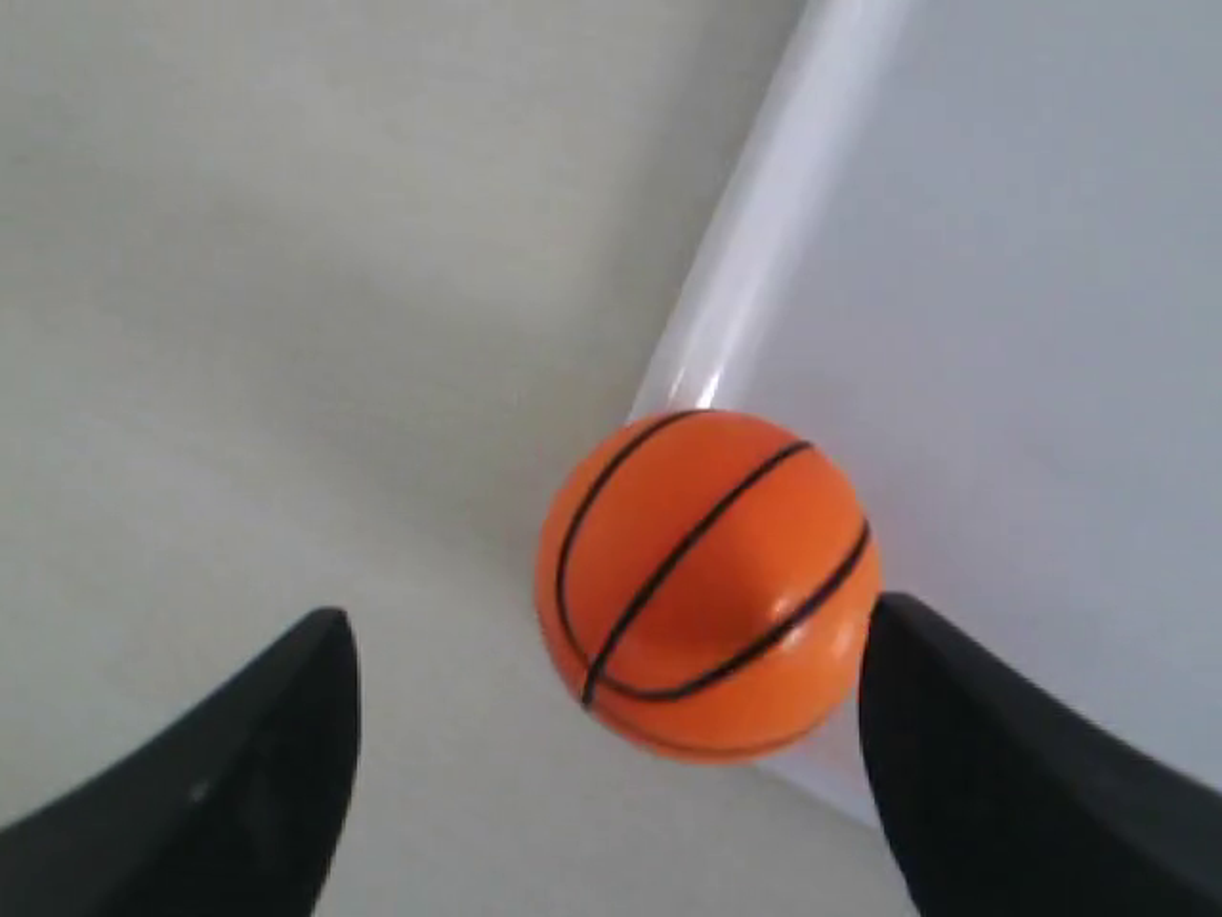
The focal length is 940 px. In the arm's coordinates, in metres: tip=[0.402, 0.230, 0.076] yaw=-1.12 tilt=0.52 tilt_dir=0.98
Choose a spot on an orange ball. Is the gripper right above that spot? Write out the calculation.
Orange ball: at (707, 583)
Where the gripper would land: (657, 657)
Error right in the picture ≈ 0.007 m
Error up in the picture ≈ 0.011 m
Picture right, in the arm's axes = (cos(yaw), sin(yaw)) = (cos(-1.12), sin(-1.12)) = (0.436, -0.900)
Picture up, in the arm's axes = (-sin(yaw), cos(yaw)) = (0.900, 0.436)
Move = error right * picture right + error up * picture up = 0.007 * (0.436, -0.900) + 0.011 * (0.900, 0.436) = (0.013, -0.002) m
Goal = tip + move = (0.402, 0.230) + (0.013, -0.002) = (0.415, 0.228) m
Length of the move = sqrt(0.013^2 + (-0.002)^2) = 0.013 m
Lined up (within 0.02 m)? 0.013 < 0.02, so yes
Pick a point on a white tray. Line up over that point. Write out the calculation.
White tray: at (1070, 383)
Where the gripper would land: (657, 657)
Error right in the picture ≈ 0.068 m
Error up in the picture ≈ 0.048 m
Picture right, in the arm's axes = (cos(yaw), sin(yaw)) = (cos(-1.12), sin(-1.12)) = (0.436, -0.900)
Picture up, in the arm's axes = (-sin(yaw), cos(yaw)) = (0.900, 0.436)
Move = error right * picture right + error up * picture up = 0.068 * (0.436, -0.900) + 0.048 * (0.900, 0.436) = (0.073, -0.040) m
Goal = tip + move = (0.402, 0.230) + (0.073, -0.040) = (0.475, 0.190) m
Length of the move = sqrt(0.073^2 + (-0.040)^2) = 0.083 m
Lined up before moving (within 0.02 m)? 0.083 >= 0.02, so no
